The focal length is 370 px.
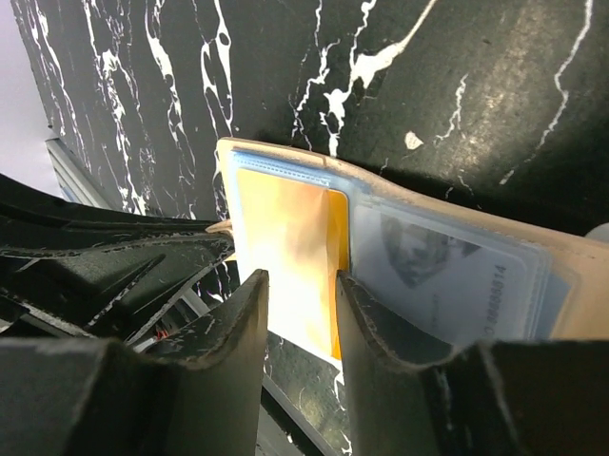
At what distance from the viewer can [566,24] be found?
0.076m

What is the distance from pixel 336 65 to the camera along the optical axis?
0.120m

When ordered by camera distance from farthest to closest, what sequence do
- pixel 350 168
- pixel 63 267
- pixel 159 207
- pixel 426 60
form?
pixel 159 207
pixel 63 267
pixel 350 168
pixel 426 60

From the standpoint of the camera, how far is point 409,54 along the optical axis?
0.102m

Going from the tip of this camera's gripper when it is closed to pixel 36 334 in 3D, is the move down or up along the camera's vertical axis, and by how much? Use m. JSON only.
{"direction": "down", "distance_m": 0.027}

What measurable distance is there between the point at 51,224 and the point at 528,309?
0.186m

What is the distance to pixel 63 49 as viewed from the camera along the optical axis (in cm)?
31.6

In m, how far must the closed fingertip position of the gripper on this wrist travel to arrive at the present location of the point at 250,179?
0.047

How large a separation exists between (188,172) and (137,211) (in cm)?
13.4

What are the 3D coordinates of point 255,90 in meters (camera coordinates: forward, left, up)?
(0.154, 0.022, 0.059)

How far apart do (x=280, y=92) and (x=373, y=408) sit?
117mm

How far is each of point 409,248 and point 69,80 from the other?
1.184ft

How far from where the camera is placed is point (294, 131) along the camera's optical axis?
0.146 m

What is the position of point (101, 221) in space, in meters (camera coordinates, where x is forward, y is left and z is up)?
(0.174, 0.097, 0.005)

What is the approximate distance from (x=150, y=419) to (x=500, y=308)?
0.281ft

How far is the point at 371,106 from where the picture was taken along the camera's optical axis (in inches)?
4.60

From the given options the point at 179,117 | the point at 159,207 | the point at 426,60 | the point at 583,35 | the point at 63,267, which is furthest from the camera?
the point at 159,207

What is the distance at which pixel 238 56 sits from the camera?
6.06 inches

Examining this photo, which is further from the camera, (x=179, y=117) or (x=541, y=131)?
(x=179, y=117)

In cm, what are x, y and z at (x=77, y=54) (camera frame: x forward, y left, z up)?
(29.4, 18.4, 14.2)

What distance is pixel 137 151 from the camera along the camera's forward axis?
278 millimetres

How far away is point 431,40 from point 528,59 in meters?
0.025

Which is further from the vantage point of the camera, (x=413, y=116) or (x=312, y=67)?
(x=312, y=67)

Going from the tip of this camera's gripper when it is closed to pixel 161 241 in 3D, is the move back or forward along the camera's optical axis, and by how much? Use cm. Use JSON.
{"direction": "forward", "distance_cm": 2.8}

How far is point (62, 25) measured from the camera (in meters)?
0.294

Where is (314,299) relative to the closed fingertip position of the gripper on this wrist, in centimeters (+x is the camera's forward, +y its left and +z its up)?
(1.3, -0.4, -1.0)

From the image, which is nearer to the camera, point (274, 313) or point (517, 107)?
point (517, 107)
